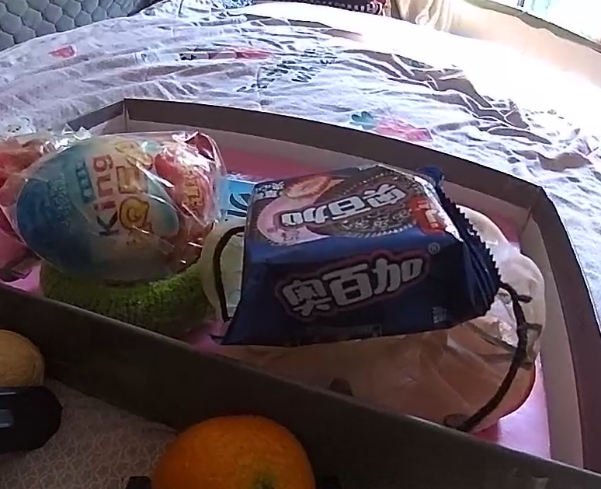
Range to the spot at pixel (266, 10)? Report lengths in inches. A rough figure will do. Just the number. 51
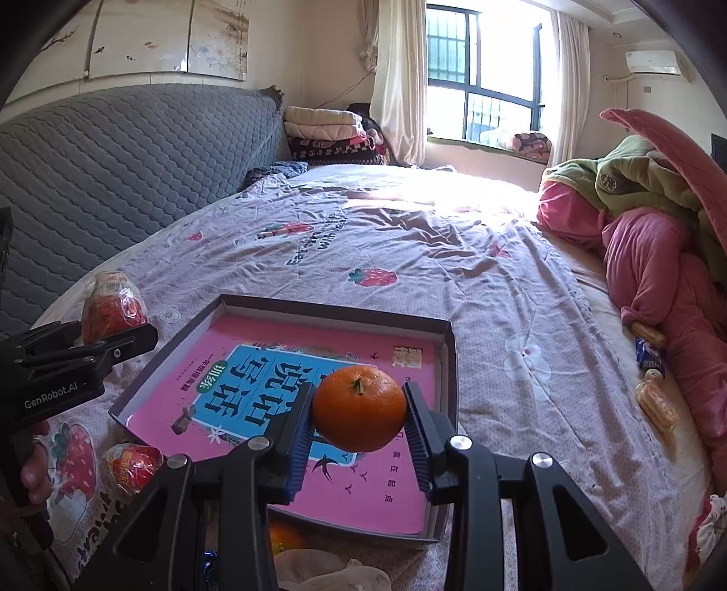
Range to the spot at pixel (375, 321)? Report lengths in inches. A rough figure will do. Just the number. 12
